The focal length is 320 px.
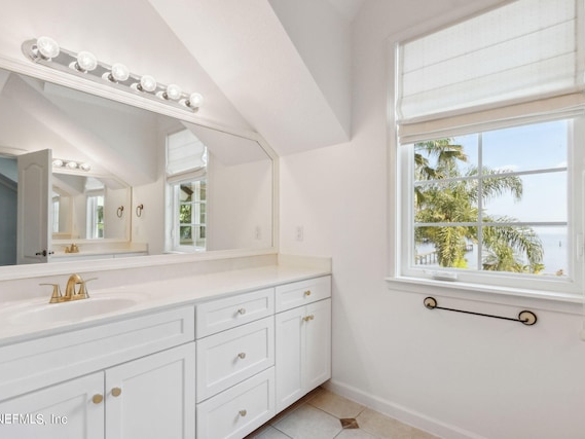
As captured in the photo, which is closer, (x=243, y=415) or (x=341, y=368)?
(x=243, y=415)

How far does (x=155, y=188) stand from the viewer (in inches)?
73.4

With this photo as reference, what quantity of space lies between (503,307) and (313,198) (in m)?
1.25

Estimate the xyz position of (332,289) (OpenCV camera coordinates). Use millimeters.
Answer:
(270, 476, 2172)

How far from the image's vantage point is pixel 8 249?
1272 mm

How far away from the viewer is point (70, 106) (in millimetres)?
1507

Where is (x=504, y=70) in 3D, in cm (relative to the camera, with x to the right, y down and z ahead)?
(104, -73, 159)

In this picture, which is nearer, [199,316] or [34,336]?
[34,336]

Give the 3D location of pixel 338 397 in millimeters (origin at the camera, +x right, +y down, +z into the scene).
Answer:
(303, 1174, 2106)

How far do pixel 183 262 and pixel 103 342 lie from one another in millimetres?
850

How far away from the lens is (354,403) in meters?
2.04

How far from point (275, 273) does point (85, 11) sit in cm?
167

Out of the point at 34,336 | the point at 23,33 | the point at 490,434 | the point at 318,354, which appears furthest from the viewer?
the point at 318,354

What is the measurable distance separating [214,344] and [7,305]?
2.68 ft

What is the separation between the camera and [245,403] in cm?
158

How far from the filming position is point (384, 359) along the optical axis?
1.96 meters

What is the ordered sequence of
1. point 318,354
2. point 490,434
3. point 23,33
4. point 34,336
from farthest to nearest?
point 318,354
point 490,434
point 23,33
point 34,336

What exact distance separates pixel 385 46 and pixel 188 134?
132cm

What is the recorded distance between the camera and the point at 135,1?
5.49 feet

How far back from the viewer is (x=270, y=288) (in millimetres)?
1729

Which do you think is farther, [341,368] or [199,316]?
[341,368]

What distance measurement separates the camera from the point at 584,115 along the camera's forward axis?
4.62 feet

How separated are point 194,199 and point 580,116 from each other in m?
2.01
